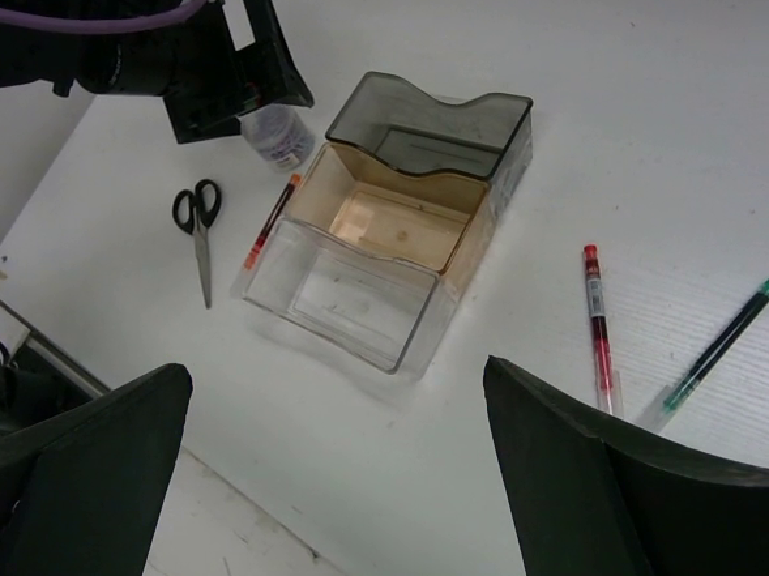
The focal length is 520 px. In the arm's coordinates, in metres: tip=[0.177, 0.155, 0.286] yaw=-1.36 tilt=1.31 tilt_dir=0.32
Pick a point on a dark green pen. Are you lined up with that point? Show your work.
Dark green pen: pixel (730, 335)
Spot straight below the gripper: (492, 468)
Offset right in the picture ≈ 0.167 m
Offset up in the picture ≈ 0.076 m
Picture right, in the arm's axes = (cos(yaw), sin(yaw)) = (cos(-1.36), sin(-1.36)) = (0.209, -0.978)
Picture up, in the arm's axes = (-sin(yaw), cos(yaw)) = (0.978, 0.209)
Move = offset right × picture right + offset up × picture up = 0.167 × (0.209, -0.978) + 0.076 × (0.978, 0.209) = (0.109, -0.147) m
Goal = tip + move = (0.177, 0.155) + (0.109, -0.147) = (0.286, 0.008) m
Length of the move = √(0.109² + (-0.147)²) = 0.183 m
Lined up (within 0.02 m)? 0.183 ≥ 0.02, so no
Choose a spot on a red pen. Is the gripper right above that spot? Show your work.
Red pen: pixel (605, 374)
Spot straight below the gripper: (492, 468)
Offset right in the picture ≈ 0.086 m
Offset up in the picture ≈ 0.058 m
Picture right, in the arm's axes = (cos(yaw), sin(yaw)) = (cos(-1.36), sin(-1.36)) = (0.209, -0.978)
Picture up, in the arm's axes = (-sin(yaw), cos(yaw)) = (0.978, 0.209)
Move = offset right × picture right + offset up × picture up = 0.086 × (0.209, -0.978) + 0.058 × (0.978, 0.209) = (0.075, -0.072) m
Goal = tip + move = (0.177, 0.155) + (0.075, -0.072) = (0.252, 0.083) m
Length of the move = √(0.075² + (-0.072)²) = 0.104 m
Lined up (within 0.02 m)? 0.104 ≥ 0.02, so no
